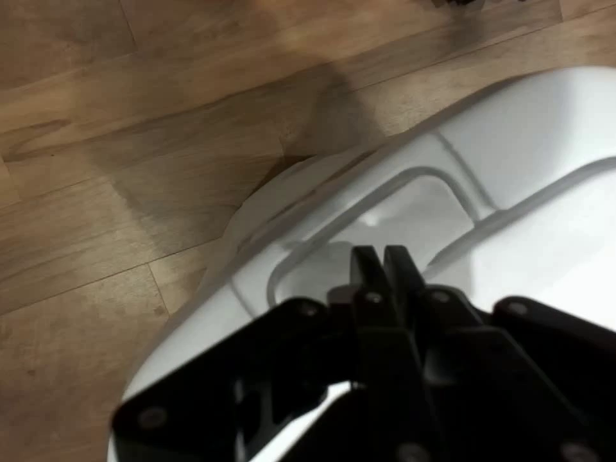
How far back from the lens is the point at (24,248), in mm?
721
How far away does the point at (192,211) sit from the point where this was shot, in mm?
755
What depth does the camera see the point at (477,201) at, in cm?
18.5
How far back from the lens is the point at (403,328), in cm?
11.7
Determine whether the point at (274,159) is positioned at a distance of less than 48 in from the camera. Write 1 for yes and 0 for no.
1
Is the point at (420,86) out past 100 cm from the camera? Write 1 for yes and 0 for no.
0
